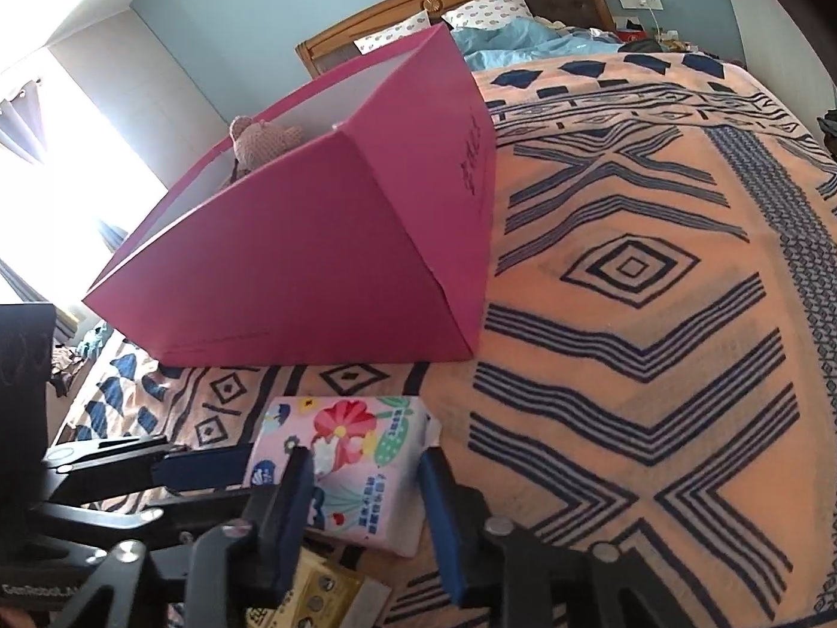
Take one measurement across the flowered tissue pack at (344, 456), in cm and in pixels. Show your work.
Actual span ~ 5.0 cm
Edge pixels: (325, 534), (360, 397)
Span in the image = sqrt((360 - 325)**2 + (534 - 397)**2) = 141 px
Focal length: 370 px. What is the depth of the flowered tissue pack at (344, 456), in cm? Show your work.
Distance = focal length * actual span / span in the image = 370 * 5.0 / 141 = 13.1 cm
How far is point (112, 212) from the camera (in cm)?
200.9
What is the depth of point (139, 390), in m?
0.306
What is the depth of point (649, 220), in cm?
13.4
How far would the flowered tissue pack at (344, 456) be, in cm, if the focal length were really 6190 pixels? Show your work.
Distance = focal length * actual span / span in the image = 6190 * 5.0 / 141 = 219.5 cm
